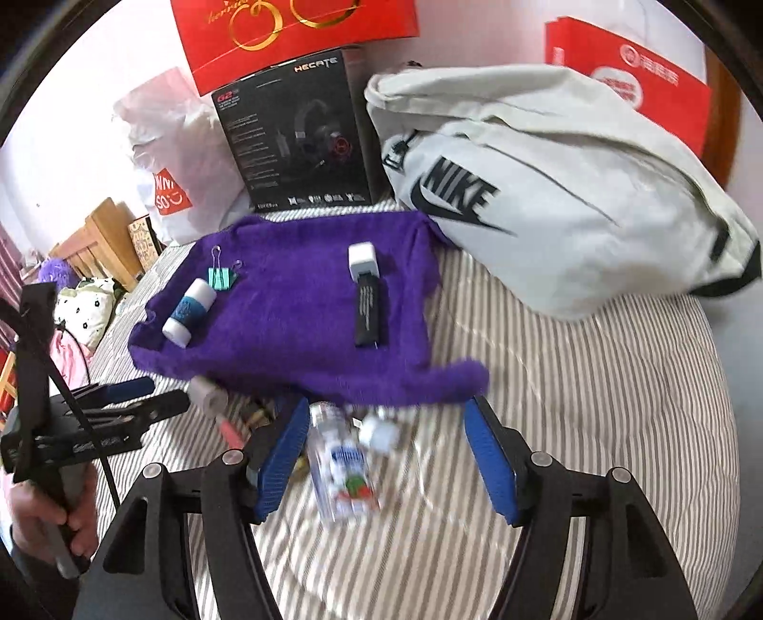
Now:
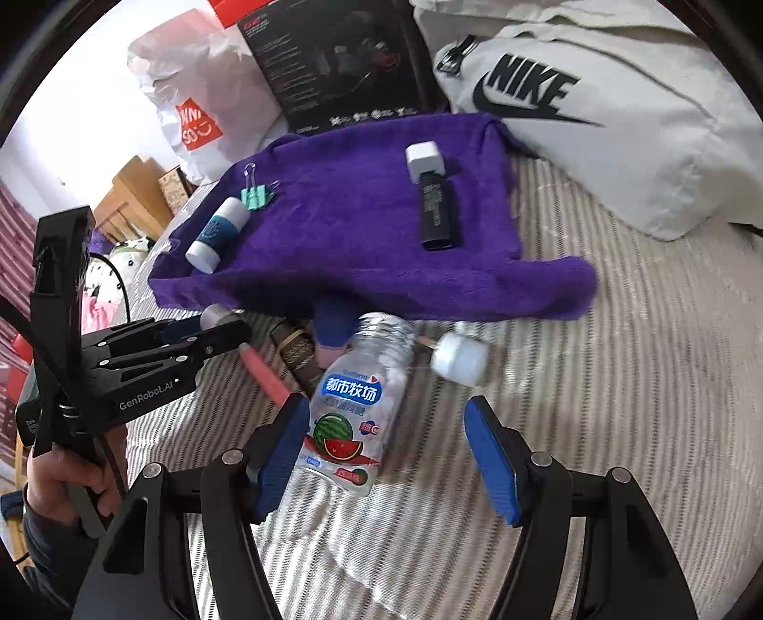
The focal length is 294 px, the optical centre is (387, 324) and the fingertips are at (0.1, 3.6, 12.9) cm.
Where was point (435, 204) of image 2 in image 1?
[367, 308]
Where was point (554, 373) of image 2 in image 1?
[452, 447]
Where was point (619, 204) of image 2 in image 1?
[527, 296]
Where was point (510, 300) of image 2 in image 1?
[416, 396]
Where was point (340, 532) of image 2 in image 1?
[299, 558]
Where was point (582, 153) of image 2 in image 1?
[496, 255]
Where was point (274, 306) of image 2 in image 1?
[241, 388]
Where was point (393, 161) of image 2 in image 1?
[339, 255]
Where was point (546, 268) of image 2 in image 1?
[446, 372]
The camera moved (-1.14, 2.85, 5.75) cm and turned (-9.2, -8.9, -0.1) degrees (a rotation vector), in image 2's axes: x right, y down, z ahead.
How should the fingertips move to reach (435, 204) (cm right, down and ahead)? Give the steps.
In image 1: (367, 308)
Lens distortion: too large to triangulate
Depth by eye ≈ 19.2 cm
Right of the camera ≈ 3.3 cm
Down from the camera ≈ -8.4 cm
From the fingertips = (right, down, depth) - fingertips = (3.3, -8.4, 19.2) - (0.1, 3.6, 12.9) = (3.2, -12.0, 6.3) cm
Would the fingertips close on that exact spot? no
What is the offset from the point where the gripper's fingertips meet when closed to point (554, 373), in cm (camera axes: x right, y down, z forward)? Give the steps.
In image 1: (452, 447)
Lens distortion: too large to triangulate
Depth by eye ≈ 13.2 cm
Right of the camera ≈ 8.5 cm
Down from the camera ≈ 2.5 cm
From the fingertips = (right, down, depth) - fingertips = (8.5, 2.5, 13.2) - (0.1, 3.6, 12.9) = (8.4, -1.1, 0.3) cm
Would the fingertips close on that exact spot? no
